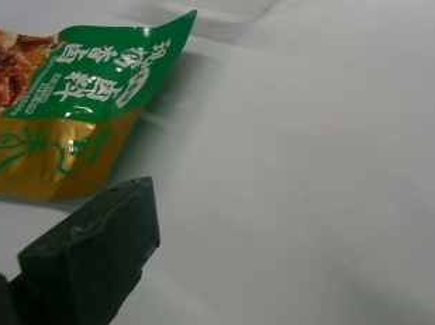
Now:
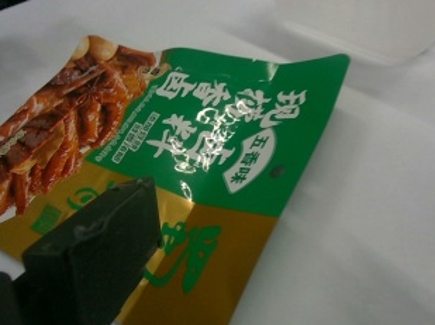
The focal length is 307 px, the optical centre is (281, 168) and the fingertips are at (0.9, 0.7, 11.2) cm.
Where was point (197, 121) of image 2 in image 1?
[93, 73]
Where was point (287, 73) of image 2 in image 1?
[159, 32]
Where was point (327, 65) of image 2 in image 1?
[184, 20]
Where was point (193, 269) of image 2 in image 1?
[95, 157]
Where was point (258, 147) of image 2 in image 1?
[138, 79]
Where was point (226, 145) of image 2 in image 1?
[117, 85]
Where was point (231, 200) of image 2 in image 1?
[119, 111]
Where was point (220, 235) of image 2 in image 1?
[110, 132]
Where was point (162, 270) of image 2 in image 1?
[73, 167]
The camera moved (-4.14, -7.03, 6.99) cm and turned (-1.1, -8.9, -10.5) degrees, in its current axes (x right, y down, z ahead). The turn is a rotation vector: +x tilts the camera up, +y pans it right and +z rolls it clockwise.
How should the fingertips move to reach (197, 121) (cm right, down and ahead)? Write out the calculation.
In image 1: (93, 73)
Lens distortion: small
Corrected for the turn = (93, 73) rotated by (1.1, 8.9, 10.5) degrees = (171, 47)
Parallax in y = 47 - 121 = -74 px
Pixels from centre = 47 - 168 = -121 px
Depth = (focal length * move down - pixels from centre * move ahead) / parallax = (307 * (-7.03) - (-121) * 6.99) / (-74) = (-2158.21 - (-845.79)) / (-74) = -1312.42 / (-74) = 17.7 cm
Right of the camera = (x - centre x) * depth / focal length = (197 - 281) * 17.7 / 307 = -4.8 cm
Down from the camera = (y - centre y) * depth / focal length = (121 - 168) * 17.7 / 307 = -2.7 cm
From the fingertips = (right, down, depth) - fingertips = (-4.8, -2.7, 17.7) - (0.9, 0.7, 11.2) = (-5.7, -3.4, 6.5) cm
Between the fingers? no
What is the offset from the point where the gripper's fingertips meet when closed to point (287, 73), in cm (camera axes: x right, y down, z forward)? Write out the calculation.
In image 1: (159, 32)
Lens distortion: small
Corrected for the turn = (159, 32) rotated by (1.1, 8.9, 10.5) degrees = (236, 16)
Parallax in y = 16 - 73 = -57 px
Pixels from centre = 16 - 168 = -152 px
Depth = (focal length * move down - pixels from centre * move ahead) / parallax = (307 * (-7.03) - (-152) * 6.99) / (-57) = (-2158.21 - (-1062.48)) / (-57) = -1095.73 / (-57) = 19.2 cm
Right of the camera = (x - centre x) * depth / focal length = (287 - 281) * 19.2 / 307 = 0.4 cm
Down from the camera = (y - centre y) * depth / focal length = (73 - 168) * 19.2 / 307 = -5.9 cm
From the fingertips = (right, down, depth) - fingertips = (0.4, -5.9, 19.2) - (0.9, 0.7, 11.2) = (-0.5, -6.6, 8.0) cm
Between the fingers? no
